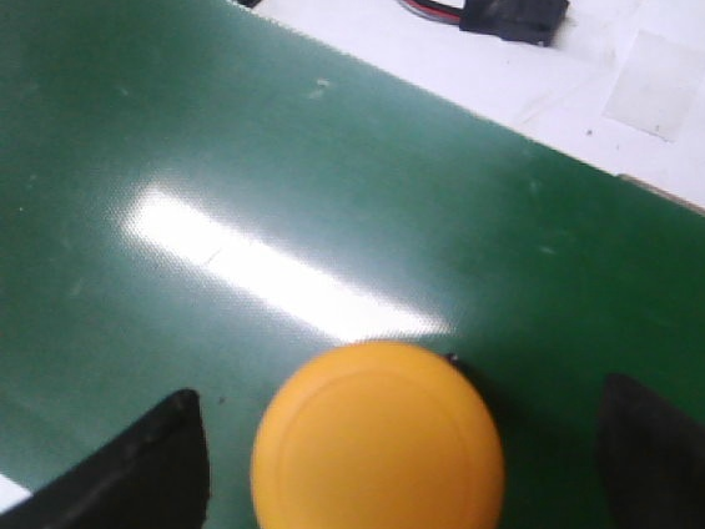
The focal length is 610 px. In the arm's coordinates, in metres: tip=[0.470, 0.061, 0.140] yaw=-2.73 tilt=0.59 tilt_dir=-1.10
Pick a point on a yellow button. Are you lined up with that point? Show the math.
Yellow button: at (377, 458)
Spot straight below the gripper: (411, 431)
Offset right in the image: about -0.006 m
Offset up in the image: about -0.005 m
Image right, in the arm's axes = (cos(yaw), sin(yaw)) = (cos(-2.73), sin(-2.73)) = (-0.916, -0.400)
Image up, in the arm's axes = (-sin(yaw), cos(yaw)) = (0.400, -0.916)
Move = offset right * image right + offset up * image up = -0.006 * (-0.916, -0.400) + (-0.005) * (0.400, -0.916) = (0.003, 0.007) m
New position = tip + move = (0.470, 0.061) + (0.003, 0.007) = (0.473, 0.068) m
Length of the move = sqrt(0.003^2 + 0.007^2) = 0.008 m
Lined up (within 0.02 m)? 0.008 < 0.02, so yes
